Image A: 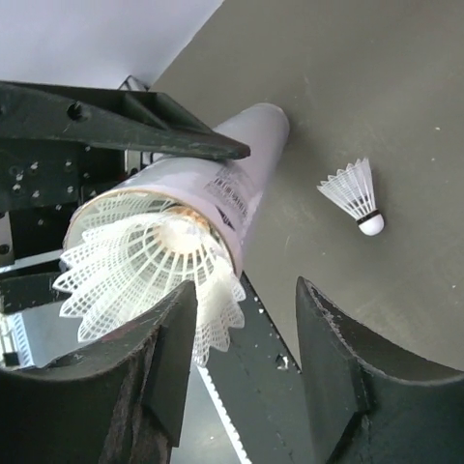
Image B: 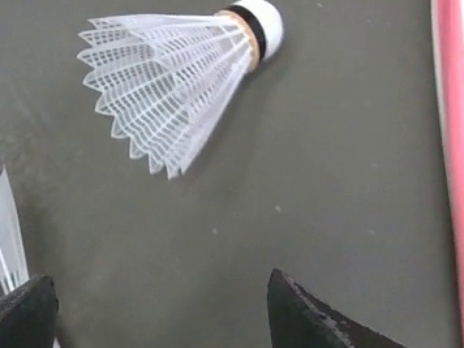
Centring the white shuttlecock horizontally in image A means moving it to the left.
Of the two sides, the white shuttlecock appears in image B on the left.
